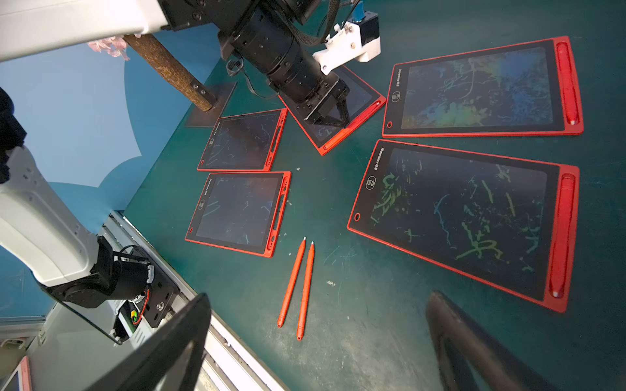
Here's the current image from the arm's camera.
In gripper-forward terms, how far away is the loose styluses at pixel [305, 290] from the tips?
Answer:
Roughly 15.2 cm.
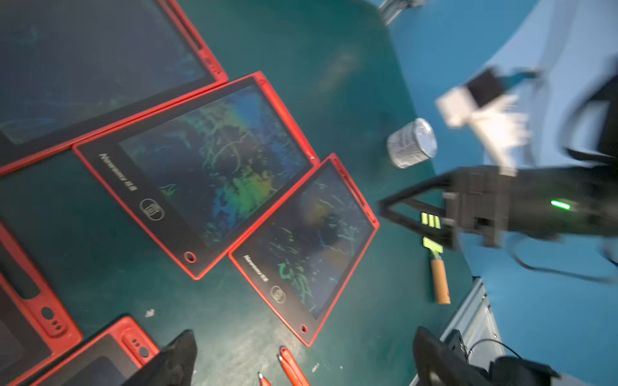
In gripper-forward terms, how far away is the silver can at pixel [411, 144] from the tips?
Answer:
Roughly 33.7 cm.
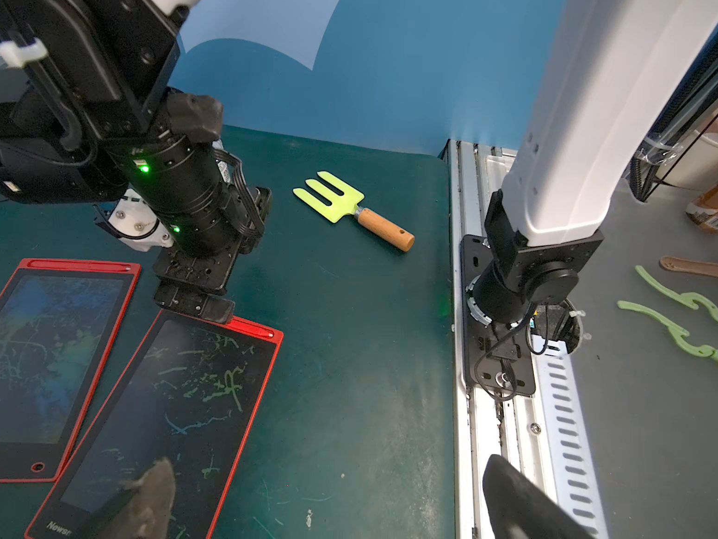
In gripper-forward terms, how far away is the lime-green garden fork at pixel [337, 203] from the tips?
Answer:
Roughly 37.9 cm.
